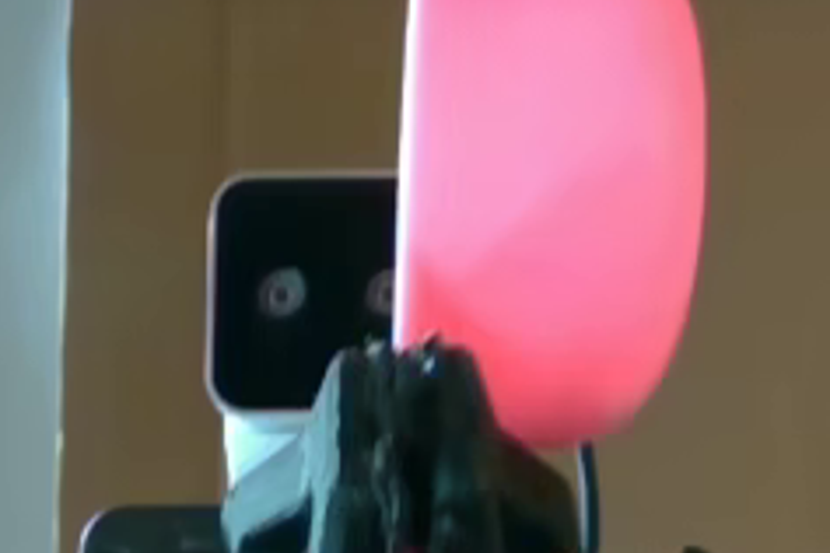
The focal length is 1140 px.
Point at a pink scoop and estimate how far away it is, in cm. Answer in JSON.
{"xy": [555, 82], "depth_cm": 12.4}
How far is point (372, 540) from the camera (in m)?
0.092
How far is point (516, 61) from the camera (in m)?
0.124
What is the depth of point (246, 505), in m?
0.148
